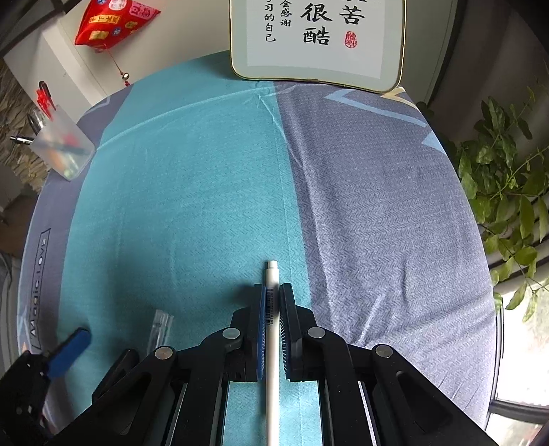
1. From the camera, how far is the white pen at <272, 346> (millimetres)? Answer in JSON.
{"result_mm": 111}
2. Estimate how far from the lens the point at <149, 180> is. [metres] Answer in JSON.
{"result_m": 0.179}
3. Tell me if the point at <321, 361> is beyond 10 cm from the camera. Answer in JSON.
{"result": false}
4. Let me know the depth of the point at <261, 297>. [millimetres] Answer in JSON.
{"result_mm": 107}
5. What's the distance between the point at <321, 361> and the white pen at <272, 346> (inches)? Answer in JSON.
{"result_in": 2.0}
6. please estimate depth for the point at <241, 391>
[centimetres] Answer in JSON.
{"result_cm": 10.2}
